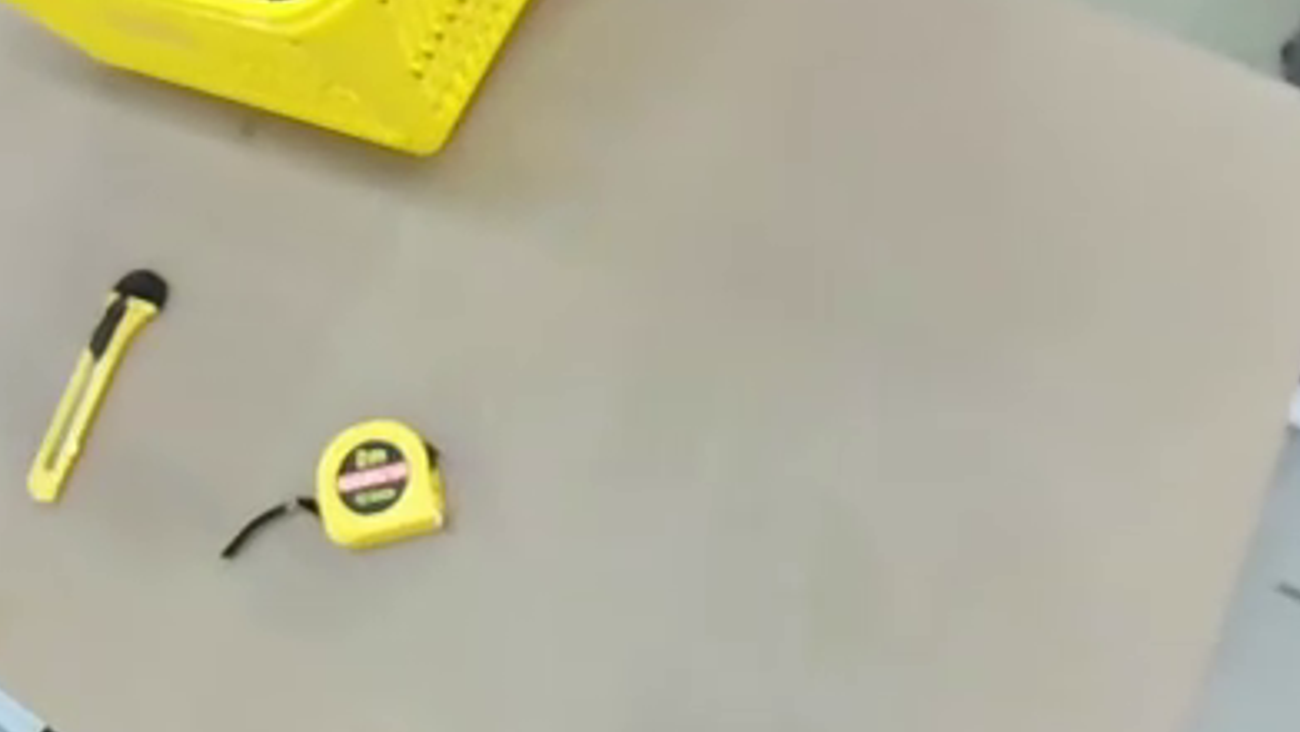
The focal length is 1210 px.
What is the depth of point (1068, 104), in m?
0.563
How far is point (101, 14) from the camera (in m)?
0.580
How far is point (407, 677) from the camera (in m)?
0.578
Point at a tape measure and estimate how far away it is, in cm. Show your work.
Position in the image: (380, 490)
Opposite edges: (330, 440), (337, 543)
Apparent size = sqrt((337 - 330)^2 + (543 - 440)^2) = 103 px
True size: about 5.3 cm
Depth = focal length * true size / apparent size = 1210 * 5.3 / 103 = 62.3 cm
